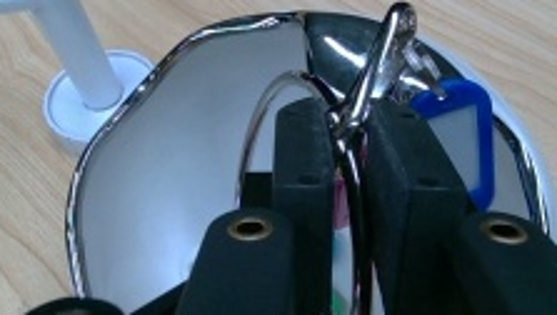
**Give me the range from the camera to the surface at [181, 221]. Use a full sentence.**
The surface at [181, 221] appears at a camera distance of 8 in.

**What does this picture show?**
A black two-fingered gripper is closing around a shiny ring with tags on it, above a shiny-rimmed dish on a wood-grain table.

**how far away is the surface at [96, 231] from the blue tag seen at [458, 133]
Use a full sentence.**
The distance separating the blue tag seen at [458, 133] and the surface at [96, 231] is roughly 4 in.

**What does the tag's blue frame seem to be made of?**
Plastic

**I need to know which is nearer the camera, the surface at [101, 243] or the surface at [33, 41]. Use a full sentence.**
Comparing the surface at [101, 243] and the surface at [33, 41], the smaller distance from the camera belongs to the surface at [101, 243].

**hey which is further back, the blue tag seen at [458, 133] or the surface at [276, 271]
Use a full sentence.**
Of the blue tag seen at [458, 133] and the surface at [276, 271], the more remote from the camera is the blue tag seen at [458, 133].

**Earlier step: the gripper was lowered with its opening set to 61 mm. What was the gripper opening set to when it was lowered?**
61 mm

